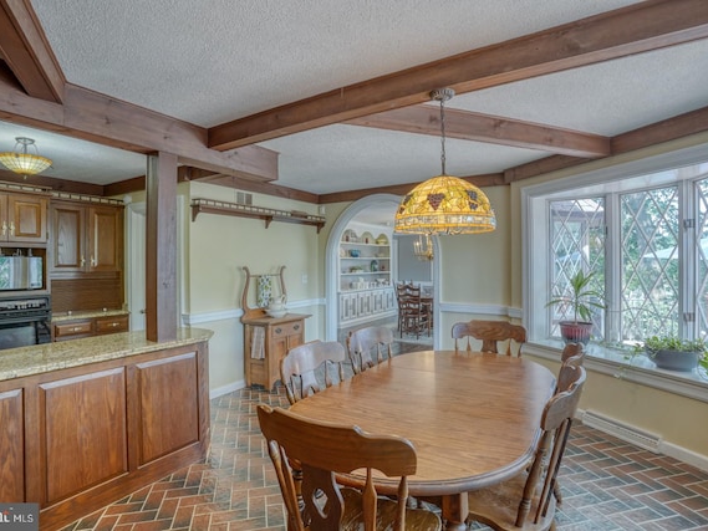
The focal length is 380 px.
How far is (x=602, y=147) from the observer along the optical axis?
3089 millimetres

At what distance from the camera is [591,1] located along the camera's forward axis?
1448 mm

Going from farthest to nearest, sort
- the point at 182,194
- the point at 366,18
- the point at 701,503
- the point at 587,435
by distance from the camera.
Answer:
the point at 182,194, the point at 587,435, the point at 701,503, the point at 366,18

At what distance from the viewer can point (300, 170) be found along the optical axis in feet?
13.4

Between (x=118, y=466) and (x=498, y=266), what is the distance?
3.80 m

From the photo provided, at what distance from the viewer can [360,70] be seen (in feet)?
6.31

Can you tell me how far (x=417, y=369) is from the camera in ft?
7.92

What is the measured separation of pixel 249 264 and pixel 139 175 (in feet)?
5.05

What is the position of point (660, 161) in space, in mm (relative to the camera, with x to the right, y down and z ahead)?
(2207, -754, 2780)

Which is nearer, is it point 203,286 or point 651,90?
point 651,90

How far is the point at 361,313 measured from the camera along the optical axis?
872 cm

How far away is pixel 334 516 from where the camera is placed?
111 centimetres

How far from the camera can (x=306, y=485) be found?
3.69 ft

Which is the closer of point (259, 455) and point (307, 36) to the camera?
point (307, 36)

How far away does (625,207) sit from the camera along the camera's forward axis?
3409 millimetres

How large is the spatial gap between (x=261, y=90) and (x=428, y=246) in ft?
21.9

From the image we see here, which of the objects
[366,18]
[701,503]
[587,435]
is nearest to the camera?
[366,18]

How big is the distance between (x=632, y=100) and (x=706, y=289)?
1533mm

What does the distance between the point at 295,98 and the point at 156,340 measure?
70.1 inches

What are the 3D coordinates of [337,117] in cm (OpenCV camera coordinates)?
(-9, -84, 217)

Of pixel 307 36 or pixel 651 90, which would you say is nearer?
pixel 307 36

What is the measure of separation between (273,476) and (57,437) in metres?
1.24

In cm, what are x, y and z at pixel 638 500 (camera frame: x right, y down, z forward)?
(164, 136, 222)
